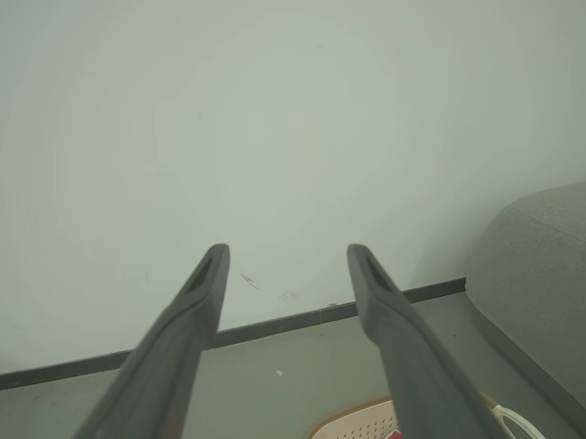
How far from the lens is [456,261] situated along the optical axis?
0.74m

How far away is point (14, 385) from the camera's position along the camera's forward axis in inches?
24.34

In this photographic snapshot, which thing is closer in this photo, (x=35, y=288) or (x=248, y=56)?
(x=248, y=56)

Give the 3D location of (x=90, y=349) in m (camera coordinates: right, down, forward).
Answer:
(-0.434, 0.279, 0.628)

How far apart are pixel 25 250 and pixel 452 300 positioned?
3.032ft

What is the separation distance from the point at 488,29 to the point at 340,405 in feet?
2.38

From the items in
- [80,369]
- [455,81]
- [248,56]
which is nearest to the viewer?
[248,56]

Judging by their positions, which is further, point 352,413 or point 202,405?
point 202,405

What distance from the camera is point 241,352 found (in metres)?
0.67

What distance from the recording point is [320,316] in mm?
717

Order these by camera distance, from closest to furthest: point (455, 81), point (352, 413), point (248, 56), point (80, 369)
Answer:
point (352, 413), point (248, 56), point (455, 81), point (80, 369)

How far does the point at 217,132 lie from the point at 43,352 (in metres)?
0.59

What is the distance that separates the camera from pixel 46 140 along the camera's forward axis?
1.453ft

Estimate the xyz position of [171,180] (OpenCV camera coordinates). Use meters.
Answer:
(-0.211, -0.067, 0.510)

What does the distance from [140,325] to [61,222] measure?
264 millimetres

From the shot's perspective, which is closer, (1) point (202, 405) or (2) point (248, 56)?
(2) point (248, 56)

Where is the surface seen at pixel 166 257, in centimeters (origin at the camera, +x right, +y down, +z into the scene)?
(-24.4, 7.4, 57.2)

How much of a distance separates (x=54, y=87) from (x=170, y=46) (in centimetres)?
18.0

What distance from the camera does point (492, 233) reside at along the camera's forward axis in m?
0.55

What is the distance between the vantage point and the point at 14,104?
16.26 inches

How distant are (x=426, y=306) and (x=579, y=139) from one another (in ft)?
1.71

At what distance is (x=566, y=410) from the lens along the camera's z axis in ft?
1.51

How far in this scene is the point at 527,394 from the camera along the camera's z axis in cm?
52.9
